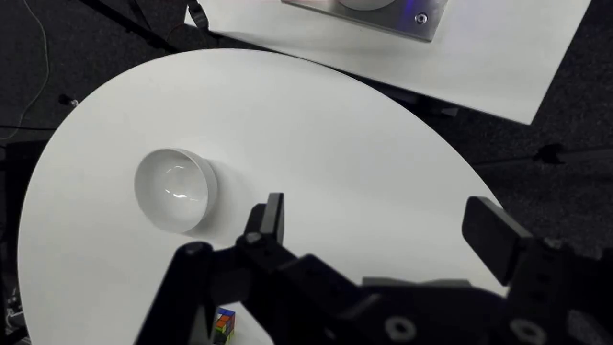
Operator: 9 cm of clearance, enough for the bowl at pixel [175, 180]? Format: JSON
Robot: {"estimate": false}
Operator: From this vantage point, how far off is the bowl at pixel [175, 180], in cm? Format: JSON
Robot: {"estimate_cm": 64}
